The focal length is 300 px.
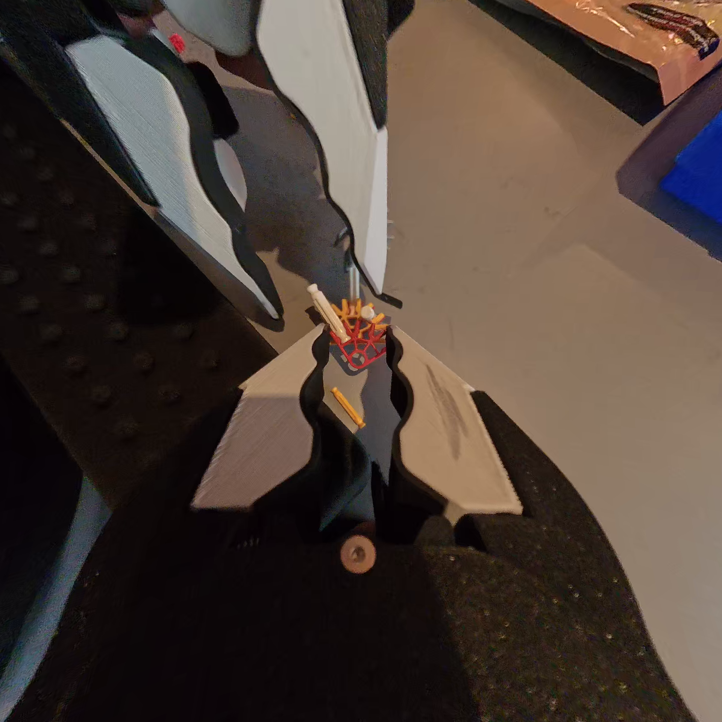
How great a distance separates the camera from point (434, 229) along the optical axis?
192 mm

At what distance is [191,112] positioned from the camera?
0.310 ft

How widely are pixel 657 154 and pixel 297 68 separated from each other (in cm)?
26.4

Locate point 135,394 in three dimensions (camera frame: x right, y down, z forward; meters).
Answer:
(-0.106, 0.016, 0.142)

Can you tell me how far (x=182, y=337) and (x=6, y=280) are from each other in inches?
3.90

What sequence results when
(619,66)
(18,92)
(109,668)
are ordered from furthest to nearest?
1. (619,66)
2. (18,92)
3. (109,668)

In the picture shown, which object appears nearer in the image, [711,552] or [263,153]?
[711,552]

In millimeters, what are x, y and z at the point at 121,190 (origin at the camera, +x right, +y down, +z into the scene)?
(-142, -102, 180)

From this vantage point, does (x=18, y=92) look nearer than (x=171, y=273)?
No

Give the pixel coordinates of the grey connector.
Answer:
[344, 238]

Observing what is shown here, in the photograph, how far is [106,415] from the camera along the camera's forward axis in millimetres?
140

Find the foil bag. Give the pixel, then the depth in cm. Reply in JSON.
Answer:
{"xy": [640, 35], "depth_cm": 20.7}

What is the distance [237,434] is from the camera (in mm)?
78

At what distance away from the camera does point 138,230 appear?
0.17 metres

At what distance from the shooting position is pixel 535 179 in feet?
0.67

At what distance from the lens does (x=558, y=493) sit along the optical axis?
0.215ft

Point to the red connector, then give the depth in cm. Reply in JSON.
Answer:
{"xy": [361, 348], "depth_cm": 15.8}

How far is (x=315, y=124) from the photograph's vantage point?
94 mm

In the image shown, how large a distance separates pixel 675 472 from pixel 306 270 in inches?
8.85

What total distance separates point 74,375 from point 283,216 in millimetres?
141
